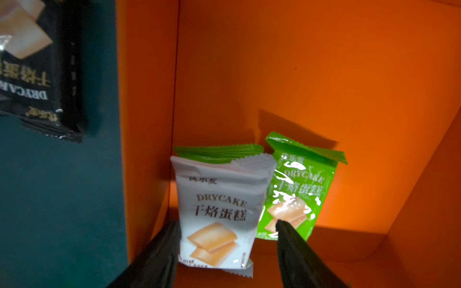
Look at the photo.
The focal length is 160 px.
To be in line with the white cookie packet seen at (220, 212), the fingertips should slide 0.2 inches left.
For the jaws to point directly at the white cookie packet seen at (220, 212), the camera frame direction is up.
